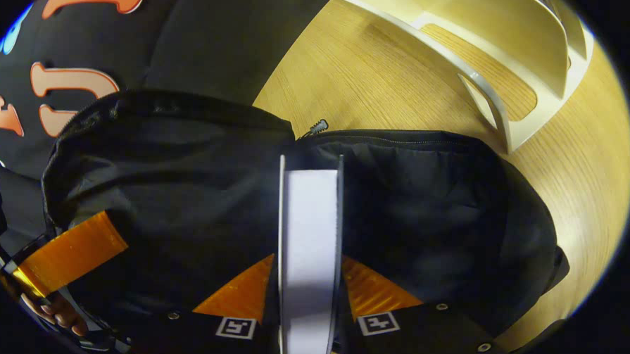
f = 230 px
Operator: Distance of the white book at (x=307, y=239) relative to the surface at (x=379, y=59)? A rough figure will do.
Robot: Approximately 28 cm.
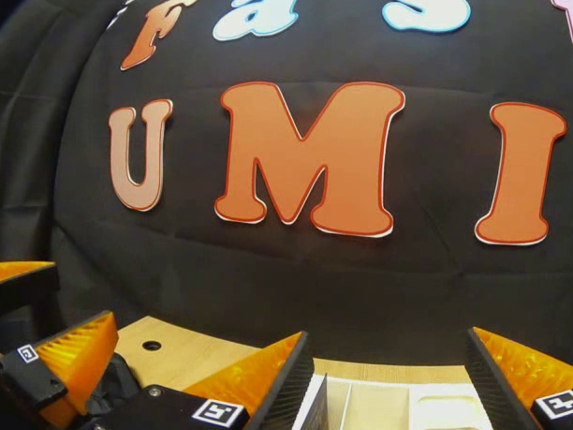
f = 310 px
Operator: Distance of the surface at (x=206, y=219) relative to the surface at (x=526, y=261)? A rough figure will do.
Robot: Approximately 71 cm.
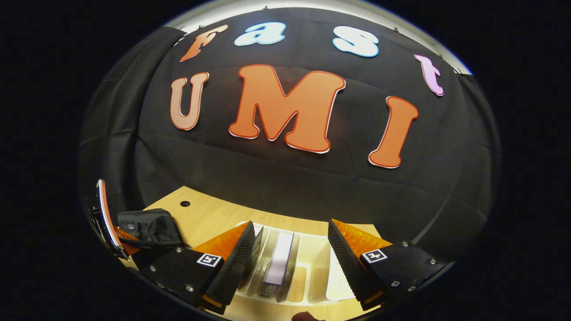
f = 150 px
Operator: Distance of the bench at (x=213, y=216) relative to the surface at (x=379, y=78)? A rough figure will do.
Robot: Approximately 93 cm.
